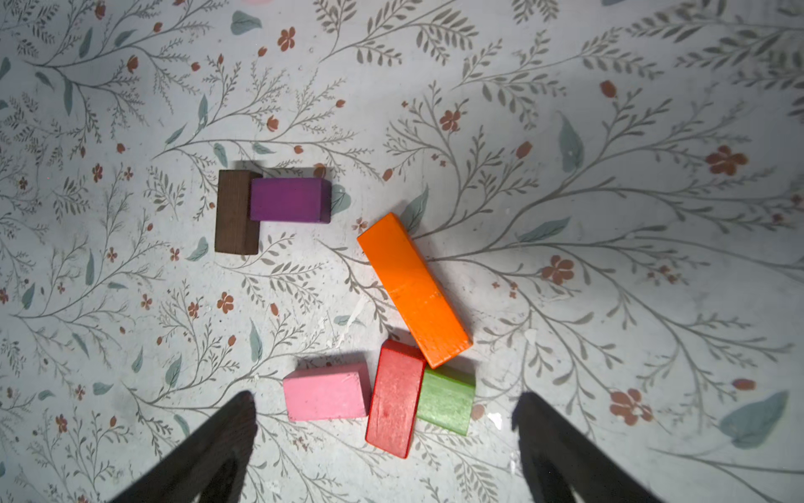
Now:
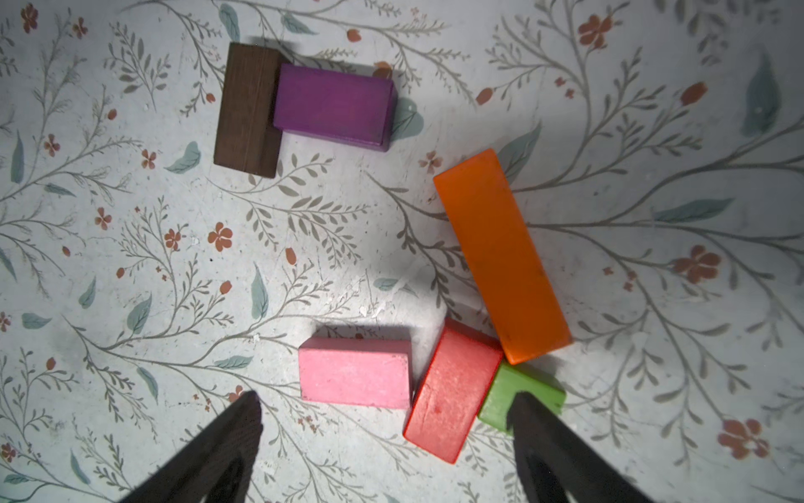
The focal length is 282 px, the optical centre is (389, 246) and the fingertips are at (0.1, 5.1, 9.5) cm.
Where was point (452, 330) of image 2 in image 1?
[387, 347]
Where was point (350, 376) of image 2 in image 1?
[320, 395]
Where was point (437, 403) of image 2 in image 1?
[385, 408]
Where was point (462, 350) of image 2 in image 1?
[395, 362]
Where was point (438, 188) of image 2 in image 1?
[361, 245]
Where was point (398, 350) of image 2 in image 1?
[352, 369]
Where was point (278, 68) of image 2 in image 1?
[250, 182]
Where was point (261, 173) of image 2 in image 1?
[247, 252]
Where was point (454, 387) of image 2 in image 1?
[394, 393]
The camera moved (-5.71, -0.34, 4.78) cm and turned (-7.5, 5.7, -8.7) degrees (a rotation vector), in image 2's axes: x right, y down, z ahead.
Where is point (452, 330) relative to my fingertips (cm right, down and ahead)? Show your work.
Match in image 1: (387, 347)
Lens distortion: small
Without the rotation = (387, 347) rotated by (7.5, -5.7, 8.7) degrees = (347, 304)
Shift in x = 347 - 452 = -105 px
Pixels from centre = 347 - 389 = -42 px
Depth = (focal length * move right - pixels from centre * move ahead) / shift = (282 * (-5.71) - (-42) * 4.78) / (-105) = (-1610.22 - (-200.76)) / (-105) = -1409.46 / (-105) = 13.4 cm
Right of the camera: about 3.0 cm
Down from the camera: about 3.7 cm
Offset = (right, down, depth) - fingertips = (3.0, 3.7, 13.4) - (0.1, 5.1, 9.5) = (2.9, -1.4, 3.9) cm
Is that point where the fingertips would close? no
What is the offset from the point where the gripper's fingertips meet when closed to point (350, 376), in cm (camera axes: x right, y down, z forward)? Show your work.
Match in image 1: (320, 395)
Lens distortion: small
Without the rotation = (320, 395) rotated by (7.5, -5.7, 8.7) degrees = (275, 341)
Shift in x = 275 - 350 = -75 px
Pixels from centre = 275 - 389 = -114 px
Depth = (focal length * move right - pixels from centre * move ahead) / shift = (282 * (-5.71) - (-114) * 4.78) / (-75) = (-1610.22 - (-544.92)) / (-75) = -1065.3 / (-75) = 14.2 cm
Right of the camera: about -2.0 cm
Down from the camera: about 6.0 cm
Offset = (right, down, depth) - fingertips = (-2.0, 6.0, 14.2) - (0.1, 5.1, 9.5) = (-2.1, 0.9, 4.7) cm
Is that point where the fingertips would close? no
